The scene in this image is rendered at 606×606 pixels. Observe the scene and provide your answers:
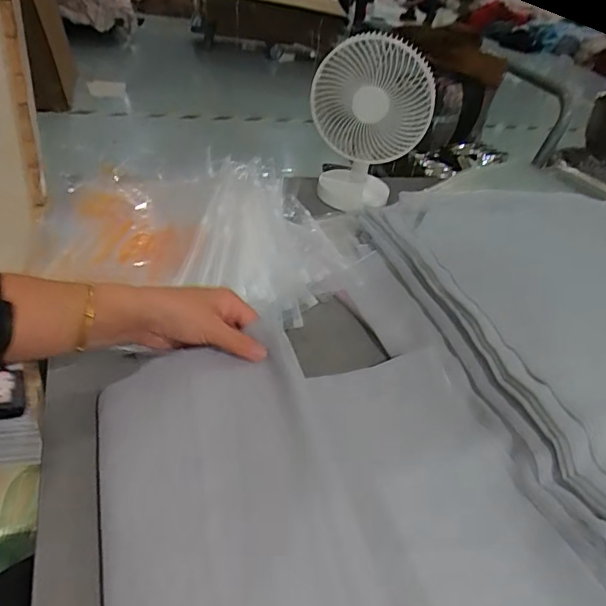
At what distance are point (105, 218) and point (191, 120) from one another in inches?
85.86

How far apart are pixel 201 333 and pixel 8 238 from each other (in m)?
0.438

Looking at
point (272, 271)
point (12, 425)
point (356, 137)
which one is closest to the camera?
point (272, 271)

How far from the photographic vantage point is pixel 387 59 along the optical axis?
2.668ft

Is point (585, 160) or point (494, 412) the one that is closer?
point (494, 412)

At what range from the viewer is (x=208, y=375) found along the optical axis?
18.93 inches

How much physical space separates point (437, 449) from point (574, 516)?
123 mm

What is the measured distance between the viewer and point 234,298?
493 mm

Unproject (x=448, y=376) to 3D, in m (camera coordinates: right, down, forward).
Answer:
(0.154, 0.078, 0.552)

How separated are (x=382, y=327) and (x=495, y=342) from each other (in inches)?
5.02

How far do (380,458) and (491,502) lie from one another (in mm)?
103

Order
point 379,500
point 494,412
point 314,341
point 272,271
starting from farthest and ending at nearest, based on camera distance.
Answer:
point 272,271
point 314,341
point 494,412
point 379,500

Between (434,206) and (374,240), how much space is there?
0.148 meters

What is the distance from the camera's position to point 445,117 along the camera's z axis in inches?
45.03

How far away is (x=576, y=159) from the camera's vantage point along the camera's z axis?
4.294ft

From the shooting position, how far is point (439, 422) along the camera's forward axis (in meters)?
0.521

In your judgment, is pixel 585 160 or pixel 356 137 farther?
pixel 585 160

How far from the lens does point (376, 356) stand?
0.587 meters

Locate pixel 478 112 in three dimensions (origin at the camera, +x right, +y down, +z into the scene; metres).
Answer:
(0.418, -0.454, 1.237)

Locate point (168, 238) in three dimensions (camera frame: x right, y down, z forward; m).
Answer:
(-0.176, -0.084, 0.683)

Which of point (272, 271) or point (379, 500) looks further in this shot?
point (272, 271)

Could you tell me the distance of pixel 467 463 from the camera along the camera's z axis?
1.599 feet

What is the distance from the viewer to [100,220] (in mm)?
746
